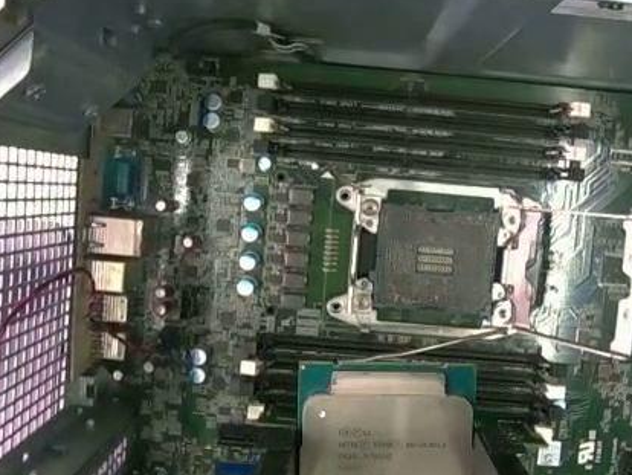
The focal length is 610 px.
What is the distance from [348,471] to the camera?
0.488ft

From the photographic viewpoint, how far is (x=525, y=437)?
0.948 ft

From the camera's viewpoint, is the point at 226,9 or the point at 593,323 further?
the point at 593,323

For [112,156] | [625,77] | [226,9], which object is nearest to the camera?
[226,9]

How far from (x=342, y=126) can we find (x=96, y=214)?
0.406ft

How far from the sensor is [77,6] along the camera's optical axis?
18.6cm

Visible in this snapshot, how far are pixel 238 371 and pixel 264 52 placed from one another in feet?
0.519

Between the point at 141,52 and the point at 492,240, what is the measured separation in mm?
185

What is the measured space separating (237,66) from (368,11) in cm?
11.7

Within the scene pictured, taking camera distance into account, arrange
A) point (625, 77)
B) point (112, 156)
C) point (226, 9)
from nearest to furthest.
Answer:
point (226, 9)
point (625, 77)
point (112, 156)

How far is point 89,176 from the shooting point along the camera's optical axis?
280mm

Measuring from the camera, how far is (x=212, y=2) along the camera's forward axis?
0.223 metres

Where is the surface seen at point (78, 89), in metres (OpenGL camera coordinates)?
(-0.084, 0.053, -0.217)

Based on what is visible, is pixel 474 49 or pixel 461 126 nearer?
pixel 474 49

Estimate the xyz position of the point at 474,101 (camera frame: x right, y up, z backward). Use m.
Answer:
(0.079, 0.068, -0.294)

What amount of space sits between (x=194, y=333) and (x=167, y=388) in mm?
32

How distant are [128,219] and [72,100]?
0.072 m

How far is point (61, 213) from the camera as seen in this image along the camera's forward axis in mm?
259

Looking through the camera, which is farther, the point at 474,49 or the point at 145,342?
the point at 145,342

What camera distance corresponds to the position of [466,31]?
21.9 centimetres

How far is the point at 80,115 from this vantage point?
0.234m

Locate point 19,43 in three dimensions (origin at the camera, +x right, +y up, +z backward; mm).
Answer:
(-81, 53, -167)

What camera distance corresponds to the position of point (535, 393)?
30.1cm
